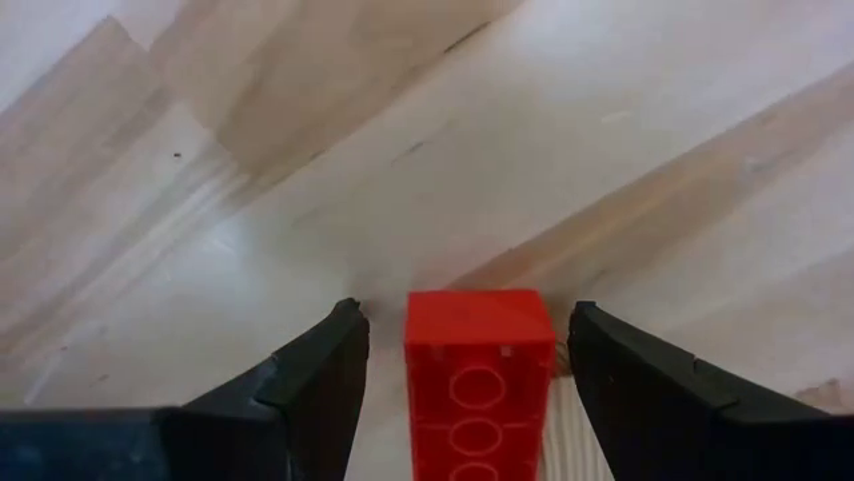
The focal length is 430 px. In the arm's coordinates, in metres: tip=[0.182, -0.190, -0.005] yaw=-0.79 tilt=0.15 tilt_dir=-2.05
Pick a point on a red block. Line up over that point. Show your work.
Red block: pixel (477, 381)
Spot straight below the gripper: (470, 320)
Error right in the picture ≈ -0.001 m
Error up in the picture ≈ -0.002 m
Picture right, in the arm's axes = (cos(yaw), sin(yaw)) = (cos(-0.79), sin(-0.79)) = (0.704, -0.710)
Picture up, in the arm's axes = (-sin(yaw), cos(yaw)) = (0.710, 0.704)
Move = error right × picture right + error up × picture up = -0.001 × (0.704, -0.710) + (-0.002) × (0.710, 0.704) = (-0.002, -0.001) m
Goal = tip + move = (0.182, -0.190) + (-0.002, -0.001) = (0.180, -0.191) m
Length of the move = √((-0.002)² + (-0.001)²) = 0.002 m
Lined up before moving (within 0.02 m)? 0.002 < 0.02, so yes
